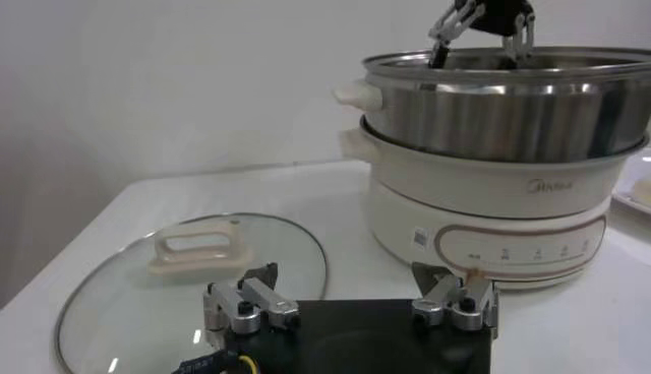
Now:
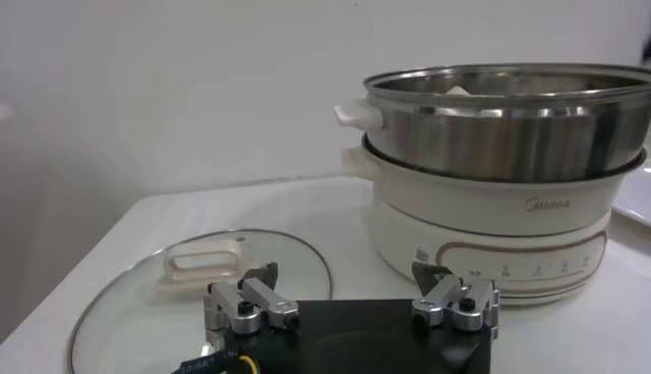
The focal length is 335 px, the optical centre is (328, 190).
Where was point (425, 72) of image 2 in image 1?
[426, 55]
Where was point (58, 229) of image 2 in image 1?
[48, 213]
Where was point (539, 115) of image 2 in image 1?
[543, 92]
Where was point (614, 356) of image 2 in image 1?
[612, 339]
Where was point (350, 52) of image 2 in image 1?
[348, 35]
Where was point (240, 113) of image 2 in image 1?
[235, 96]
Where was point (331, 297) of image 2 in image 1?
[326, 283]
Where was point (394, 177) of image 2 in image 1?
[392, 158]
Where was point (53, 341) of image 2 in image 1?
[40, 323]
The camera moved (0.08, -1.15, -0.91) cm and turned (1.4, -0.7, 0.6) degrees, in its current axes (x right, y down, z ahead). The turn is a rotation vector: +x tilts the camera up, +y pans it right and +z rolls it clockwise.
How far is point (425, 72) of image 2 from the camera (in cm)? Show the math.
In image 1: (426, 55)
Lens distortion: small
With the camera's turn undone = (426, 55) rotated by (-1.4, 0.7, -0.6) degrees = (428, 63)
Parallax in y = 63 - 72 = -9 px, too small to triangulate
Depth by eye ≈ 48.7 cm
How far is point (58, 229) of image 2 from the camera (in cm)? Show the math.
In image 1: (48, 213)
Lens distortion: small
With the camera's turn undone = (48, 213) rotated by (-1.4, 0.7, -0.6) degrees = (55, 224)
Parallax in y = 224 - 229 = -5 px, too small to triangulate
Depth by eye ≈ 69.4 cm
